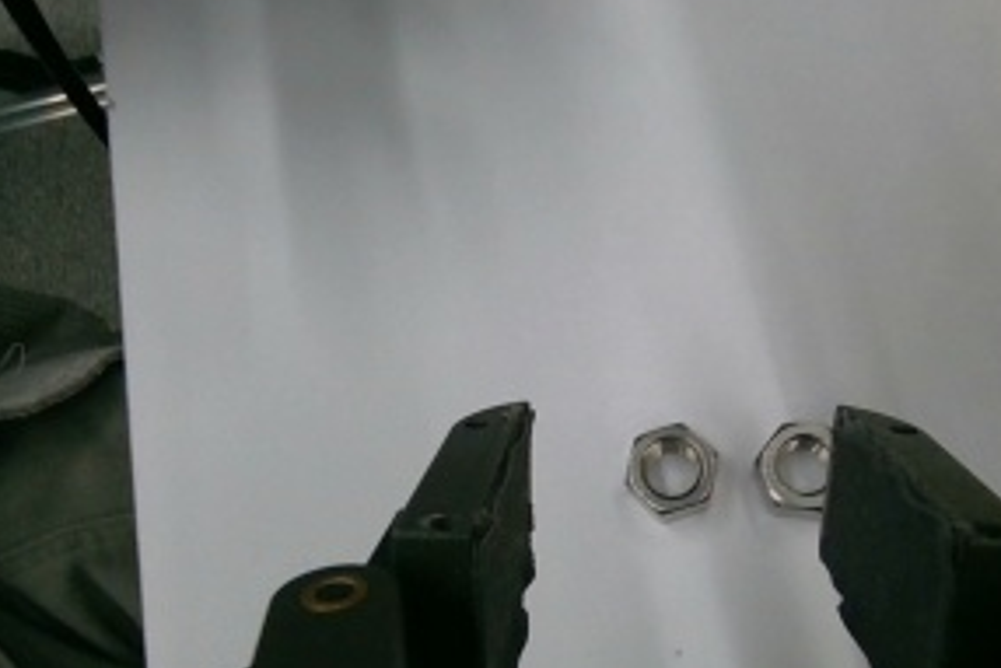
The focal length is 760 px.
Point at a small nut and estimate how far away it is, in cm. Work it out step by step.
Location: (670, 445)
Opposite edges: (639, 438), (706, 504)
Apparent size = √((706 − 639)² + (504 − 438)²) = 94 px
True size ≈ 2.3 cm
Distance from the camera = focal length × true size / apparent size = 760 × 2.3 / 94 = 18.6 cm
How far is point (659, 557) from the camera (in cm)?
18.9
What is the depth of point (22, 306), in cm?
41.4
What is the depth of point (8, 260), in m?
0.98
